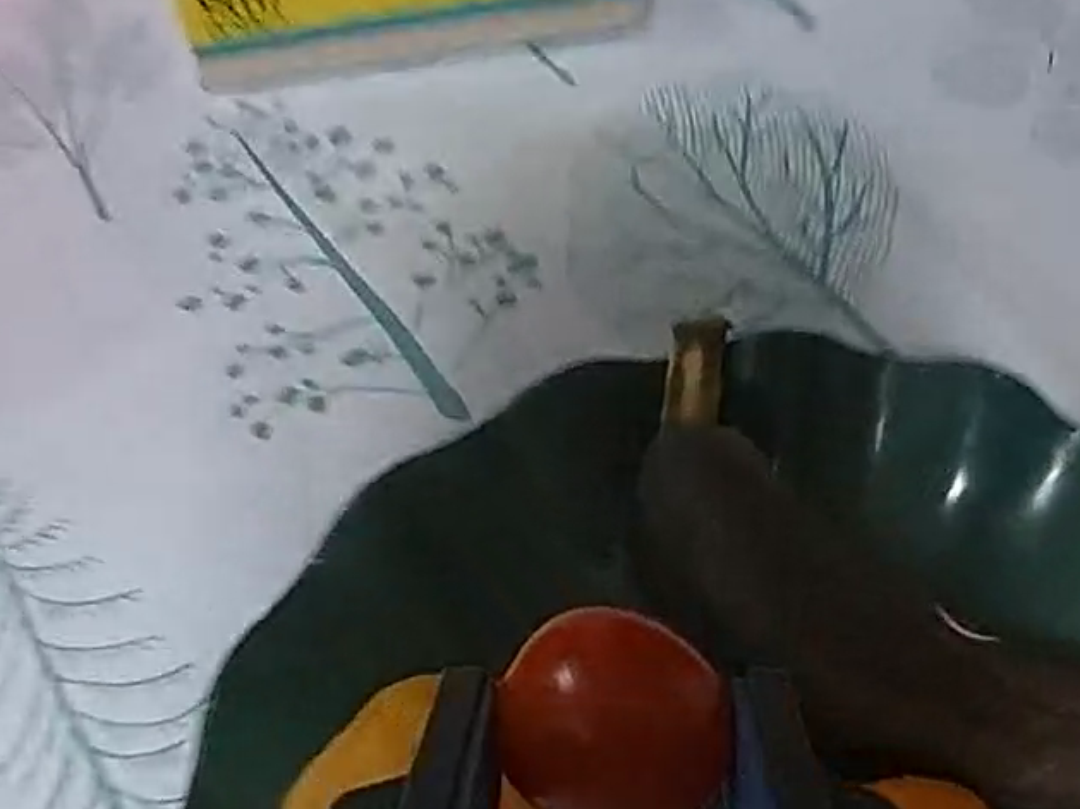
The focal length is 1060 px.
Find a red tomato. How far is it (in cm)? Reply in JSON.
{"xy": [615, 727], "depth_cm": 11.0}
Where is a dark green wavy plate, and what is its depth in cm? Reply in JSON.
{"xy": [1073, 509], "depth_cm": 20.9}
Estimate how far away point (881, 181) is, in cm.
27.7
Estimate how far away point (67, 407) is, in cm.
24.9
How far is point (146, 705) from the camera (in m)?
0.215
